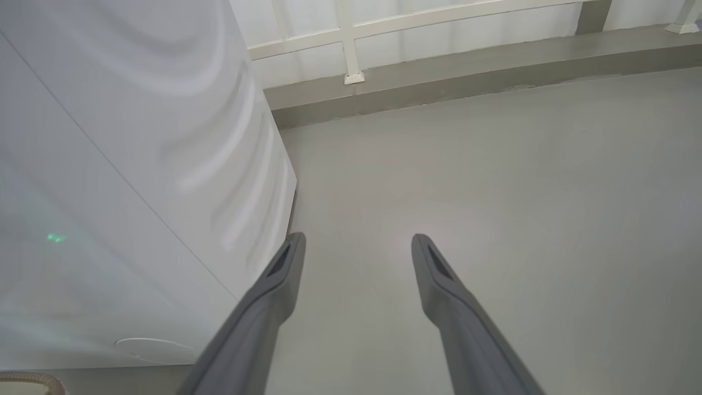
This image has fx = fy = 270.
What depth does the camera see the surface at (483, 85) at, in centimetres? Number only. 85.0
Need to know the nearer one: the surface at (150, 220) or the surface at (266, 107). surface at (150, 220)
How far does the surface at (80, 317) lie from the point of view of this shot, in centimetres? Number only. 29.8
Which of the surface at (228, 193) and the surface at (289, 279) is the camera farther from? surface at (228, 193)
How far does the camera sit from the surface at (523, 339), in centimetres? Number only. 34.4
Please compute the straight-line distance between the surface at (80, 317) and the surface at (289, 279). Answer in centimetres. Number only. 38.5
I'm wondering how far the surface at (523, 339) is from the surface at (483, 85). Answer in centimetres. Number only. 76.0
Using depth, how far is the surface at (150, 220) from the surface at (266, 107), in centimetres? Number only. 37.4
